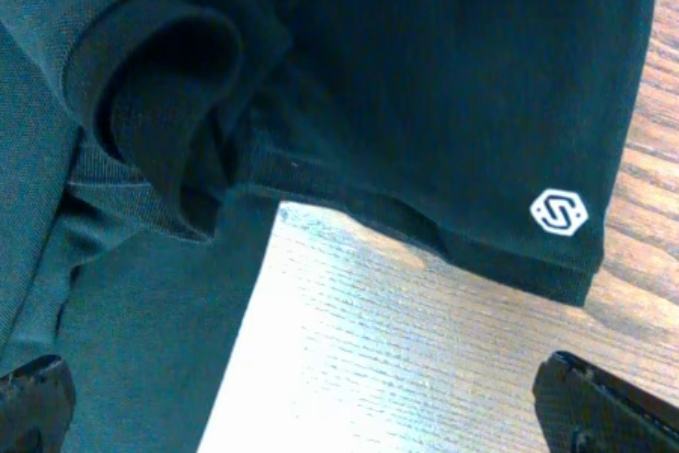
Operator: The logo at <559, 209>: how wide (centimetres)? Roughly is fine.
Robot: About 2 centimetres.
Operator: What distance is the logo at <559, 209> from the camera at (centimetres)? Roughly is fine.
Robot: Its depth is about 18 centimetres.
